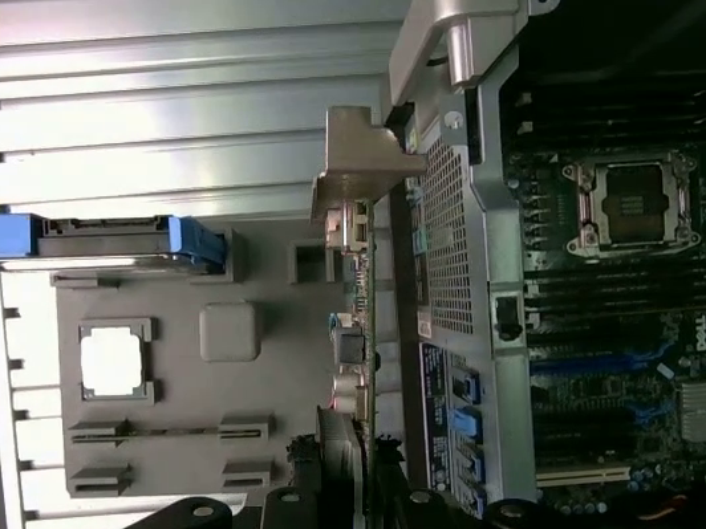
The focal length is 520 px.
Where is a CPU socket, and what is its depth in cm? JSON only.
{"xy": [633, 195], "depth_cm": 38.3}
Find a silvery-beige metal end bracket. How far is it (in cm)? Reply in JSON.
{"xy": [368, 162], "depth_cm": 12.7}
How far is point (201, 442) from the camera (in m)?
0.40
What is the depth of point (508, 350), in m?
0.24
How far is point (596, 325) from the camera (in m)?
0.39
